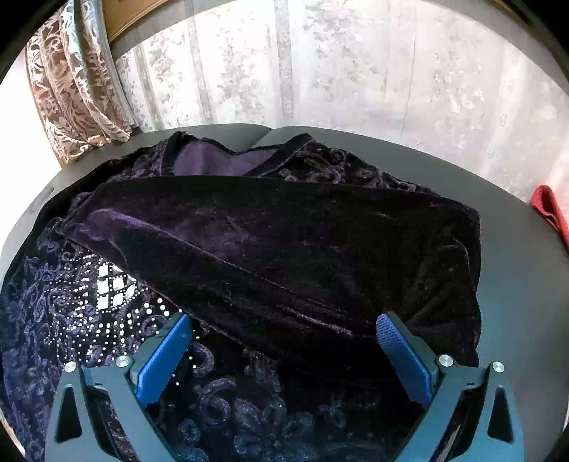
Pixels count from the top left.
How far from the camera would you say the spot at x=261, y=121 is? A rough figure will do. 34 centimeters
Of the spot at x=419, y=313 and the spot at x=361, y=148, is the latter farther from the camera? Yes
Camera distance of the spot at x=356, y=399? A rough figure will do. 9 centimeters
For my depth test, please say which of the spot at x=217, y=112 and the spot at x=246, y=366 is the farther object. The spot at x=217, y=112
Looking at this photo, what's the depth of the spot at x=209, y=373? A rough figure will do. 10 centimeters
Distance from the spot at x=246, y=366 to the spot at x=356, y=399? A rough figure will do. 6 centimeters
